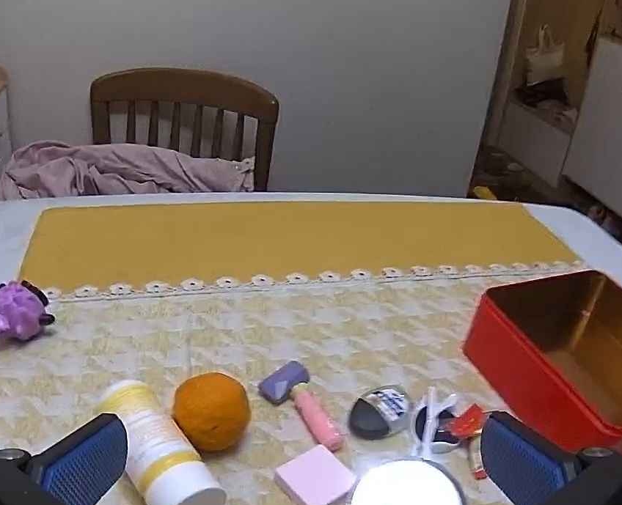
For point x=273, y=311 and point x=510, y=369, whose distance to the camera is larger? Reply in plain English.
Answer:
Looking at point x=273, y=311 and point x=510, y=369, the one further back is point x=273, y=311.
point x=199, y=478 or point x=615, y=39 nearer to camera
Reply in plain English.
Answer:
From the camera's viewpoint, the closer of point x=199, y=478 and point x=615, y=39 is point x=199, y=478.
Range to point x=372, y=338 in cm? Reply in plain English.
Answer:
Looking through the camera, point x=372, y=338 is about 49.2 cm away.
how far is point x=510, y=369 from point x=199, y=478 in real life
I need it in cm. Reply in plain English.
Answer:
The distance separating point x=199, y=478 and point x=510, y=369 is roughly 27.0 cm.
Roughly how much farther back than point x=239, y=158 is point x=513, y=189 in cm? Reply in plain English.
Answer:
The distance from the camera to point x=513, y=189 minus the distance to point x=239, y=158 comes out to 163.3 cm.
